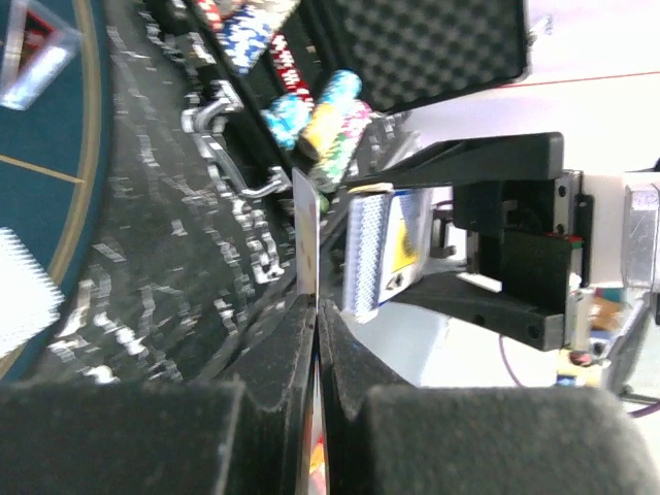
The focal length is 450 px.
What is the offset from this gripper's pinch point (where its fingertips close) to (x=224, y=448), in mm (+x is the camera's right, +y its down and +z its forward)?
(-3, -4, -116)

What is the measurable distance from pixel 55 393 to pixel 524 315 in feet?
0.800

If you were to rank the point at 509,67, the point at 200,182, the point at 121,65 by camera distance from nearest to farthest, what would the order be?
the point at 121,65 < the point at 200,182 < the point at 509,67

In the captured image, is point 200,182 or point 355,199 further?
point 200,182

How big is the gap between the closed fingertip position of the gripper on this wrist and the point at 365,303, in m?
0.091

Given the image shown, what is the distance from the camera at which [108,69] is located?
32.4cm

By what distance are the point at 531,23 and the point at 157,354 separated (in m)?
0.674

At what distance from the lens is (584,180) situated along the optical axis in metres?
0.229

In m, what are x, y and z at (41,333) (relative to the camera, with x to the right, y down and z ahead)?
(-0.193, 0.058, 0.292)

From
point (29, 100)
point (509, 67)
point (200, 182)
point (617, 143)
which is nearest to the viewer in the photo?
point (29, 100)

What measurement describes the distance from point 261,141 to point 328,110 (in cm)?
12.5

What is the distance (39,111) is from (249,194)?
0.209 meters

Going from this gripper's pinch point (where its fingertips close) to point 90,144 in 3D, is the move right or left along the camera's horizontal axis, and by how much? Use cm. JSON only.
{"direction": "left", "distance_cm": 16.7}

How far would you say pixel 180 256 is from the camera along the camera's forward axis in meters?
0.399

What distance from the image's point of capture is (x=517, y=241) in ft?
0.850

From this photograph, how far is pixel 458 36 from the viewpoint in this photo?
551 millimetres

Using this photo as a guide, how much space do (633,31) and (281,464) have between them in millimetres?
805

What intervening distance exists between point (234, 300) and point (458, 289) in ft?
0.855

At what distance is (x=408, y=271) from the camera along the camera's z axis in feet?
0.916

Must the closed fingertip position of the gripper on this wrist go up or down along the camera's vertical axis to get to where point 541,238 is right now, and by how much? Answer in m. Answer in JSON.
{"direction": "up", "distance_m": 0.024}

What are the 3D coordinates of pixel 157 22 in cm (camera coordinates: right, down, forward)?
(-14.2, -18.5, 36.2)

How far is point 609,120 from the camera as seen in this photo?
2.354 ft

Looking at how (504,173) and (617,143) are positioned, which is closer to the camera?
(504,173)

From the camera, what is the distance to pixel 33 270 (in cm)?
28.6

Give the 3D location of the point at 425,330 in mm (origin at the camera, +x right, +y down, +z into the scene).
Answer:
(206, 180, 970)

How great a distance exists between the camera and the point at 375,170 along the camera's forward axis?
2.469 feet

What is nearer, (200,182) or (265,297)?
(200,182)
